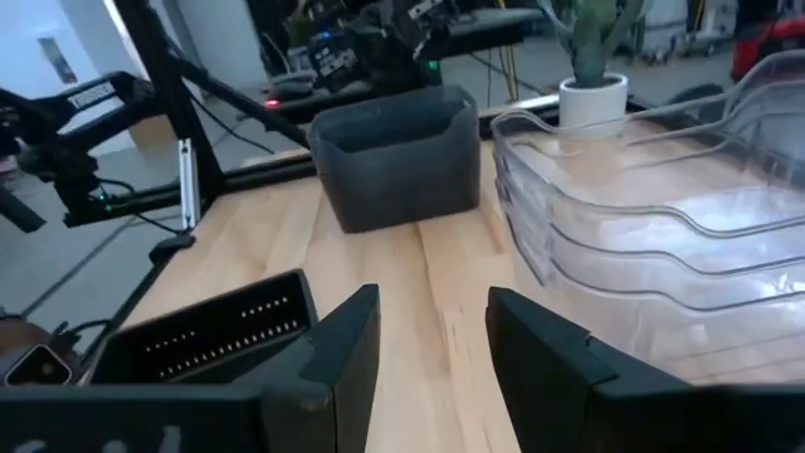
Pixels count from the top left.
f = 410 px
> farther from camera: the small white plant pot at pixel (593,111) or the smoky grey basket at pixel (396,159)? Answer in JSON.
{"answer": "small white plant pot"}
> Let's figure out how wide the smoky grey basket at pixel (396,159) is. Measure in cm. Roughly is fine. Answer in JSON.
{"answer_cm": 18}
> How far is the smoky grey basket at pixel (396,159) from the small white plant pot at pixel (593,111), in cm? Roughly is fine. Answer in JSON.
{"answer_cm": 32}
